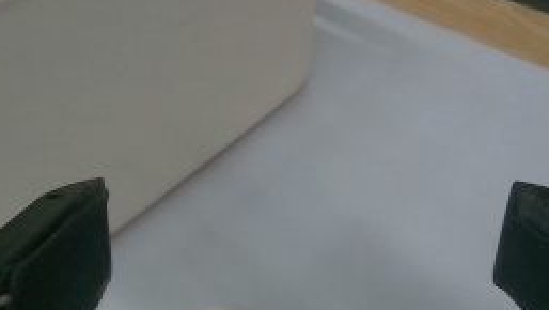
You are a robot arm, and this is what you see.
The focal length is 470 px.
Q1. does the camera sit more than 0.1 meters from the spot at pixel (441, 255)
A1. Yes.

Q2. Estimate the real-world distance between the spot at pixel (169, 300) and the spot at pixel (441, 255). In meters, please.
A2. 0.140 meters.

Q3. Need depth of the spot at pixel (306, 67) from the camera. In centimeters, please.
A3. 29.9 centimeters.

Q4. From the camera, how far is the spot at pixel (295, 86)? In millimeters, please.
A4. 301 millimeters.

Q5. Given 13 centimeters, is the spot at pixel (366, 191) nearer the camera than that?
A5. No.

